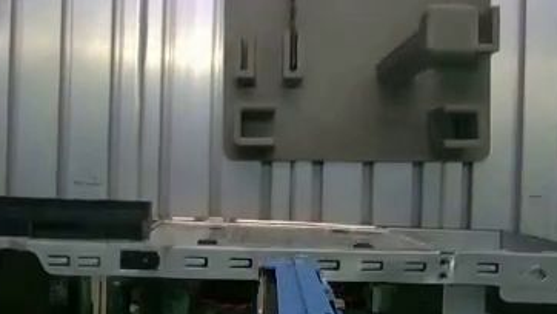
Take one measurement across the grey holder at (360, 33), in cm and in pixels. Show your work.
Actual size ≈ 20.3 cm
Opposite edges: (225, 19), (497, 19)
Size in the image = 497 − 225 = 272 px
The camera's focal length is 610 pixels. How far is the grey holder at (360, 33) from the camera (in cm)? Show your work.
Depth = focal length × actual size ÷ size in the image = 610 × 20.3 ÷ 272 = 45.5 cm
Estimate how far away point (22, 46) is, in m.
0.478
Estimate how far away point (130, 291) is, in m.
0.455
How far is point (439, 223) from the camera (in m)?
0.485
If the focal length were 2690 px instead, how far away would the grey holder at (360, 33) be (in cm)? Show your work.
Depth = focal length × actual size ÷ size in the image = 2690 × 20.3 ÷ 272 = 200.8 cm
